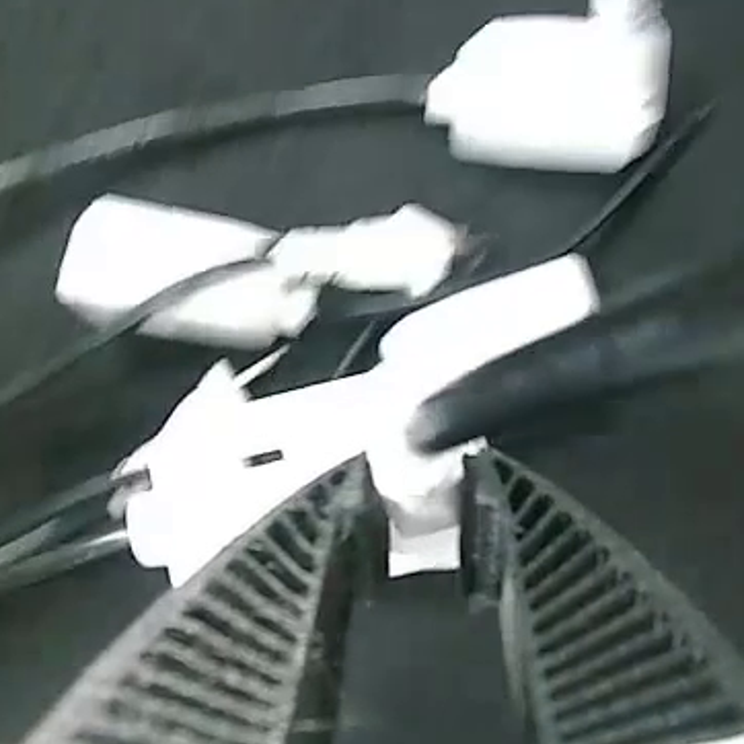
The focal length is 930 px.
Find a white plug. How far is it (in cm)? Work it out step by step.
Location: (564, 93)
Endpoints: (532, 18), (605, 172)
Size in the image = √((605 - 532)² + (172 - 18)²) = 170 px
Real size ≈ 4.5 cm
Depth = focal length · real size / size in the image = 930 · 4.5 / 170 = 24.6 cm
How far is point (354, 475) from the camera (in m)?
0.128
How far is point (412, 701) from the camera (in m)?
0.226
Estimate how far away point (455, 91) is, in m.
0.250
